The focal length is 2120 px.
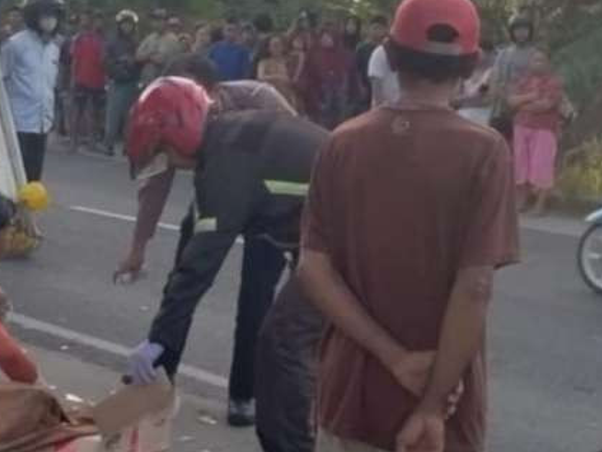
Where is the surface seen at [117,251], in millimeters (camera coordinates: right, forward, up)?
(-1213, 14053, -166)

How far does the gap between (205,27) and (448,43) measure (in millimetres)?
20329

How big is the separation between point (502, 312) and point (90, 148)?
41.4ft

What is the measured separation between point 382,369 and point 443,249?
0.29m

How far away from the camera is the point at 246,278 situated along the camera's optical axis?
7649 mm

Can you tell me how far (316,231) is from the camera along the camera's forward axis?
465 centimetres

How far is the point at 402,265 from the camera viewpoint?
4.49 m

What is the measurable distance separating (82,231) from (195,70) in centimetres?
747

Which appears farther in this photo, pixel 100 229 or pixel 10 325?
pixel 100 229

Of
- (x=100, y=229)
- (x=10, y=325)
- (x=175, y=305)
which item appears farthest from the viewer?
(x=100, y=229)

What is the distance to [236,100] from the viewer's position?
738 cm

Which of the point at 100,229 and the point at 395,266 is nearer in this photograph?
the point at 395,266

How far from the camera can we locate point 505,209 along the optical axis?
4.51 meters

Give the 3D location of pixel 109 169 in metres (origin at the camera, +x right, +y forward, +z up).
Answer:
(-1.92, 21.25, 0.57)

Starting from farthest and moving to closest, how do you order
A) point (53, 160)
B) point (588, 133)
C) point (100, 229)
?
point (53, 160) → point (588, 133) → point (100, 229)

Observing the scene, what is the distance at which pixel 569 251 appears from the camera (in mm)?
14990

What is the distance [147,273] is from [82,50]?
481 inches

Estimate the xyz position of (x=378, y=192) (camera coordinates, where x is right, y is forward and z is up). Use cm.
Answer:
(16, 448, 7)

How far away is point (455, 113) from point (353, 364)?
58 cm

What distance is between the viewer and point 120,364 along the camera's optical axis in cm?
986

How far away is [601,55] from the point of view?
59.3 ft

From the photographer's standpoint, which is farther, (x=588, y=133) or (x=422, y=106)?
(x=588, y=133)

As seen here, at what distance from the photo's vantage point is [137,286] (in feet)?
40.3
